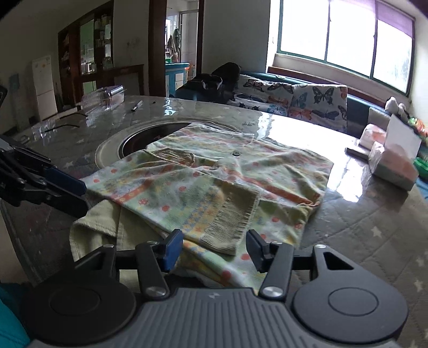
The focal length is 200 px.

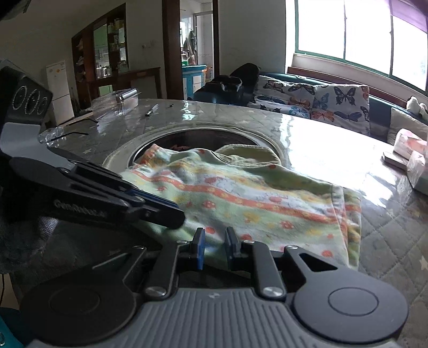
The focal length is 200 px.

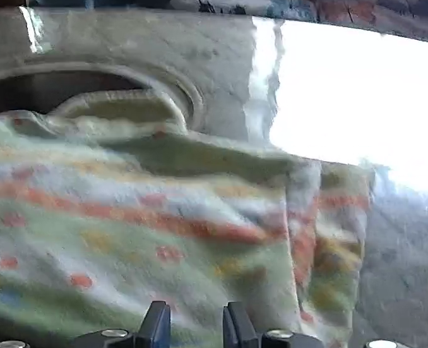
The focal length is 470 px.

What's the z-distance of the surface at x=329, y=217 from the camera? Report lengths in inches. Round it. Roughly 9 inches
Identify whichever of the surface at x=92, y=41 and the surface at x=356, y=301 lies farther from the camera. The surface at x=92, y=41
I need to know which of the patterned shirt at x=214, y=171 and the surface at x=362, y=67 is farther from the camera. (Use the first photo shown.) The surface at x=362, y=67
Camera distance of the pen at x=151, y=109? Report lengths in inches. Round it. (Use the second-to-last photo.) Roughly 23 inches
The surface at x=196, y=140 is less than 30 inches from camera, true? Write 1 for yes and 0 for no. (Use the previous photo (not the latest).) 1
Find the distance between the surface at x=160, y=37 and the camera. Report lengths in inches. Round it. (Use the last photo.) Roughly 21 inches
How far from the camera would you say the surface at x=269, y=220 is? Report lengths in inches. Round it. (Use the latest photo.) Roughly 9 inches
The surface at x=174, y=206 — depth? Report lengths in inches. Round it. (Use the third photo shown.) Roughly 9 inches
